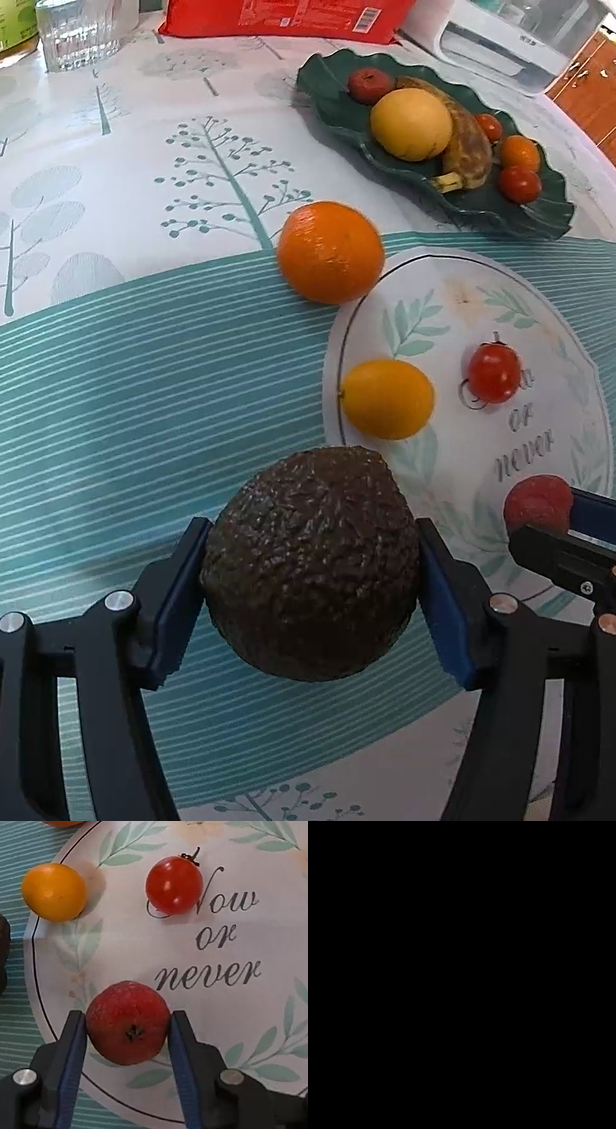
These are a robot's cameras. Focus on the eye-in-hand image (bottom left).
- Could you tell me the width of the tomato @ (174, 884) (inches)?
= 1.1
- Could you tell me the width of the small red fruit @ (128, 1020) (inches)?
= 1.3
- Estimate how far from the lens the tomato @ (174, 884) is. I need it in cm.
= 13.9
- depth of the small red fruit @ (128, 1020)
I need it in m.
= 0.110
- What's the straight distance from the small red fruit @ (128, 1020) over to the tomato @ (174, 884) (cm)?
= 6.6
